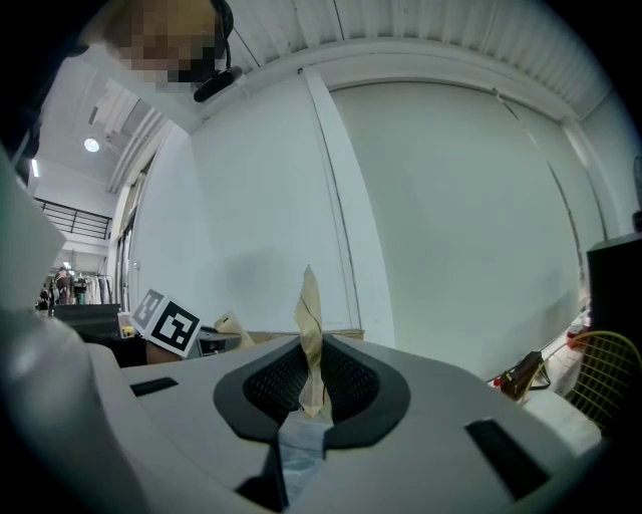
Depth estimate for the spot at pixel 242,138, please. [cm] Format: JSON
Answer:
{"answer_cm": 68.5}
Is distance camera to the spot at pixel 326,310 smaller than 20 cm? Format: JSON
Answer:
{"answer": false}
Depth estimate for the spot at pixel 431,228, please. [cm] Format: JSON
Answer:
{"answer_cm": 53.7}
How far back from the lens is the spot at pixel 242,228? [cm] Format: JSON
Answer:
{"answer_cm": 58.9}
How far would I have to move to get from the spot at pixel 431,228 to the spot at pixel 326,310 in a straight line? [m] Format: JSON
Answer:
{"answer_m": 0.531}
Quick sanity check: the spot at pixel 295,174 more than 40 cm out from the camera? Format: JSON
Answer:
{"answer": true}
